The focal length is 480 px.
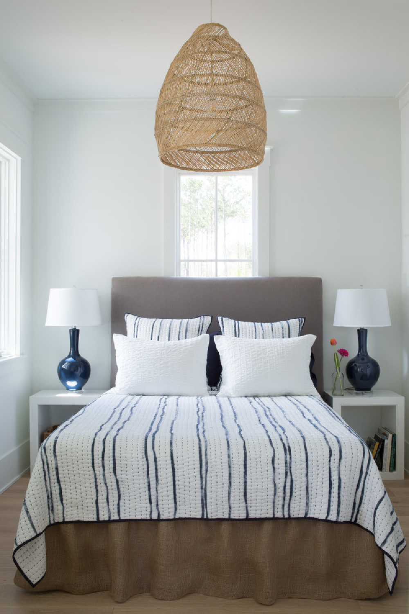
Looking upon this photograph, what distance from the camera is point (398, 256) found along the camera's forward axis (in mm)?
3828

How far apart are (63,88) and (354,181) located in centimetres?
240

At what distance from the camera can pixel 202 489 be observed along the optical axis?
203 cm

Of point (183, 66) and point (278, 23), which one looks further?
point (278, 23)

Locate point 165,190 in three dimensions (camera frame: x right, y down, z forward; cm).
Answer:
(-31, -94, 383)

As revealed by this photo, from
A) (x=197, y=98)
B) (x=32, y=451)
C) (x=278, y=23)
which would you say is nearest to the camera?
(x=197, y=98)

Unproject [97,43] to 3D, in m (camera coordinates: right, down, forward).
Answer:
(-0.67, -1.65, 2.98)

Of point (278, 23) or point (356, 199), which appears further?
point (356, 199)

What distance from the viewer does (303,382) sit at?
295 centimetres

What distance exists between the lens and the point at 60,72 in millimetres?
3395

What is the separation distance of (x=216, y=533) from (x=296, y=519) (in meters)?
0.35

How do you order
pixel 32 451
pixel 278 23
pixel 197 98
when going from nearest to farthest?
pixel 197 98, pixel 278 23, pixel 32 451

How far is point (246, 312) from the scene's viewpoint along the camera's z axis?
12.2 feet

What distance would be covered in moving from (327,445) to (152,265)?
2238mm

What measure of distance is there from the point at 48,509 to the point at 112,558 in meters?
0.34

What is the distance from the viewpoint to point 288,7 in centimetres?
262

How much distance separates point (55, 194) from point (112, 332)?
48.1 inches

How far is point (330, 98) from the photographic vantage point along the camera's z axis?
12.5 feet

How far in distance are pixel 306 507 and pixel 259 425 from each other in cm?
42

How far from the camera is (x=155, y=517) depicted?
2.01 m

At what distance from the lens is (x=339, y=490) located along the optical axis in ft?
6.65

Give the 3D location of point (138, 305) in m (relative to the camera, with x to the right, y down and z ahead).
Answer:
(-0.52, -0.01, 3.76)

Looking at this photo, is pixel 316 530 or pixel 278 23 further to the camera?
pixel 278 23
